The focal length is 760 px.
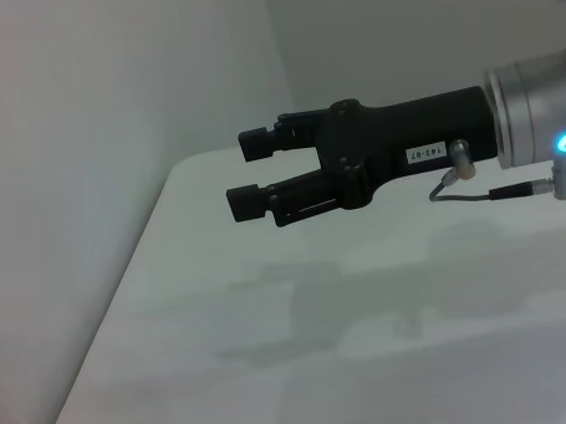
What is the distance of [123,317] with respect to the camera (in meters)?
0.57

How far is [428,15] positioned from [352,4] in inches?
4.26

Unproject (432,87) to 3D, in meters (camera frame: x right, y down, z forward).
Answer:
(0.225, -0.188, 1.155)

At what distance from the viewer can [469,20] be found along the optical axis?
108.7cm

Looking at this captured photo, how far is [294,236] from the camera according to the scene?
59.5 cm

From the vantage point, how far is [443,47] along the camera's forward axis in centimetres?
111.6

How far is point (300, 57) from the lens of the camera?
115.8cm

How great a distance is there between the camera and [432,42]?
111.4cm

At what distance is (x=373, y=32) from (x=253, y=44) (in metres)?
0.20

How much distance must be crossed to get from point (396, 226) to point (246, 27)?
530 mm

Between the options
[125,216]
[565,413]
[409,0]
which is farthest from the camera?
[409,0]

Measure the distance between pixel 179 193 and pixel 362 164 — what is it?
34.6cm

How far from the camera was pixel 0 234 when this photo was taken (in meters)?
0.48

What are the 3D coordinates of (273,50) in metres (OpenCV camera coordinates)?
(-0.015, -0.239, 1.125)

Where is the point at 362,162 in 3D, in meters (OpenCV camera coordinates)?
(0.040, -0.025, 0.384)

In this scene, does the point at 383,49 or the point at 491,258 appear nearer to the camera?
the point at 491,258

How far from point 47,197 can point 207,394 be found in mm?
184

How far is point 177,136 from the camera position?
0.77 meters

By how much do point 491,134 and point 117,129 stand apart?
14.11 inches

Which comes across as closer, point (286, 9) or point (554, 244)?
point (554, 244)

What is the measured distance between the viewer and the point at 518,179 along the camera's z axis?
58.1 centimetres

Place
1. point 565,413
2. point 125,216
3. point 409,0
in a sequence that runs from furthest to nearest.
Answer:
point 409,0, point 125,216, point 565,413

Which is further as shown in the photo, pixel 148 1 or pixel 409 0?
pixel 409 0
